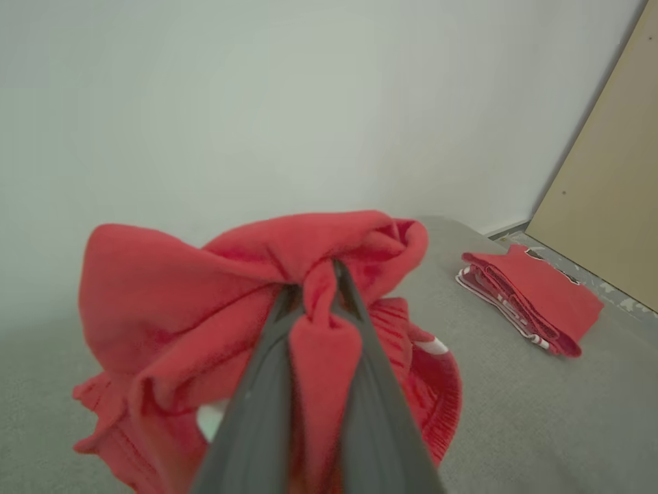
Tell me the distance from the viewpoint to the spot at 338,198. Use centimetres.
~70.8 cm
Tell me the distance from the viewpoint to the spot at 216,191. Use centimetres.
~53.4 cm
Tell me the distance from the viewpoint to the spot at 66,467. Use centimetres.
~23.2 cm
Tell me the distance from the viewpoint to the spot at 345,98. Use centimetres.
~59.2 cm
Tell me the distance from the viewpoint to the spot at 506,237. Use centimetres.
~127.4 cm
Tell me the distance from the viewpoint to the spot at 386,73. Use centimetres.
~61.5 cm
